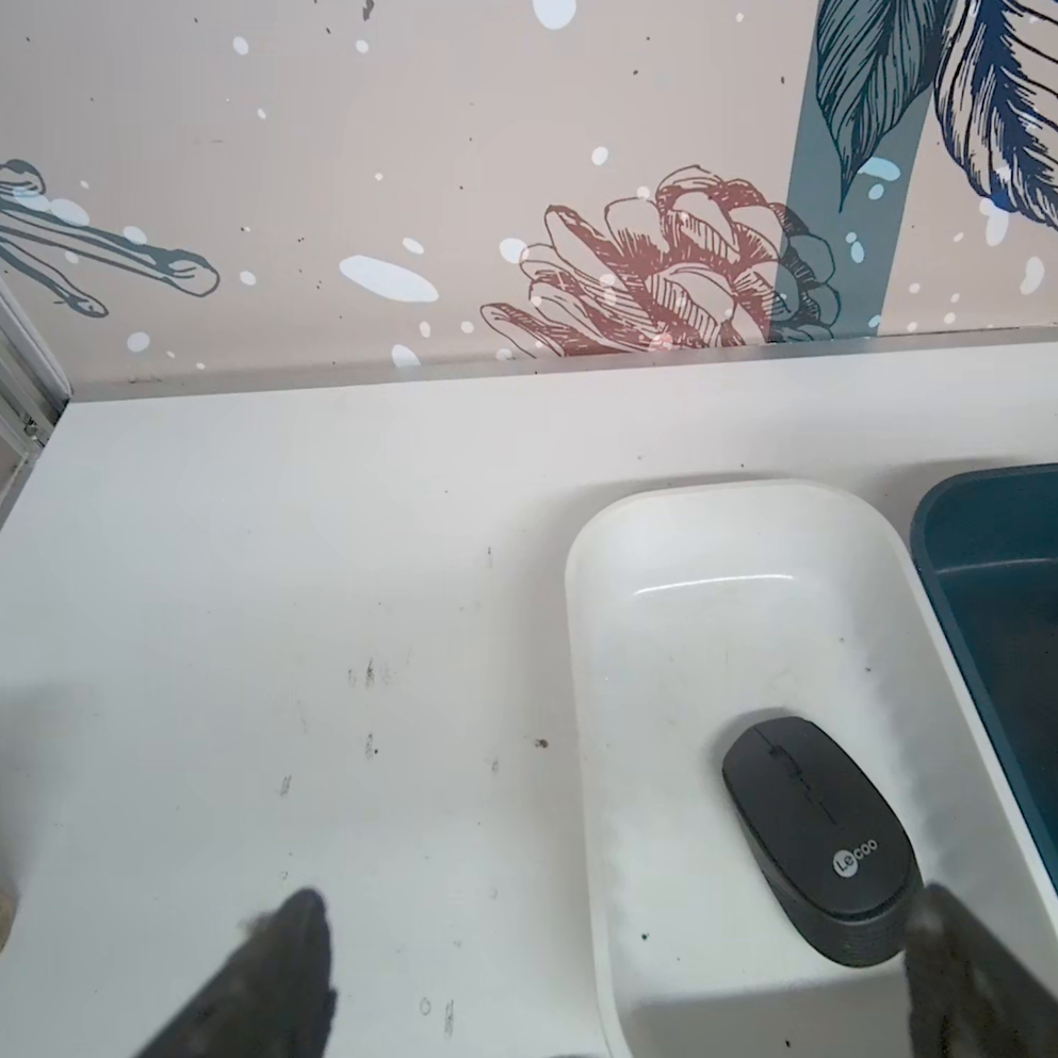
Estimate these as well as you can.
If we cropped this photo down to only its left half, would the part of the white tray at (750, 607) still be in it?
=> No.
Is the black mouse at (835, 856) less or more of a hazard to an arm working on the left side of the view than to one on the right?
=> Less.
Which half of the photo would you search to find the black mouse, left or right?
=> Right.
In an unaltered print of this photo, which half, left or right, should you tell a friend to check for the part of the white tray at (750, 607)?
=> Right.
